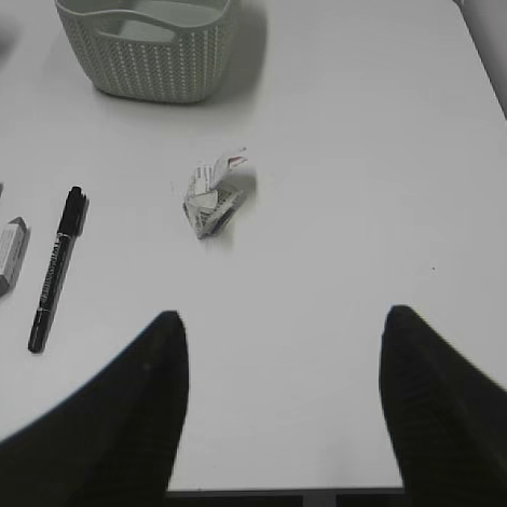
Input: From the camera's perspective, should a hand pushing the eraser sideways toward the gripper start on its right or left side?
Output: Left
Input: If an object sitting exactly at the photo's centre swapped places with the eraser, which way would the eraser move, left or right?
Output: Right
